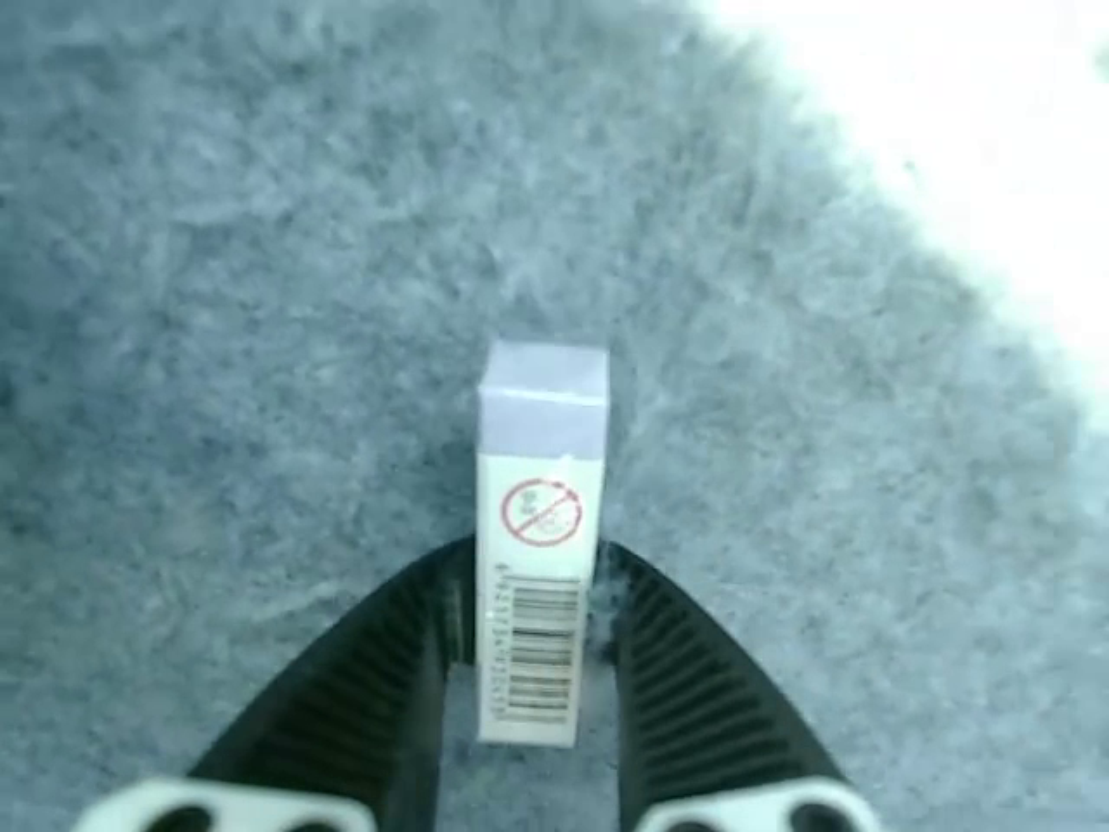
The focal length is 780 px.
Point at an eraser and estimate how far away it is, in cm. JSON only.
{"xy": [543, 460], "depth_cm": 9.8}
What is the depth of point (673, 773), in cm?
8.3
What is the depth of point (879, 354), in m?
0.113
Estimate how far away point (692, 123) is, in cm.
10.0
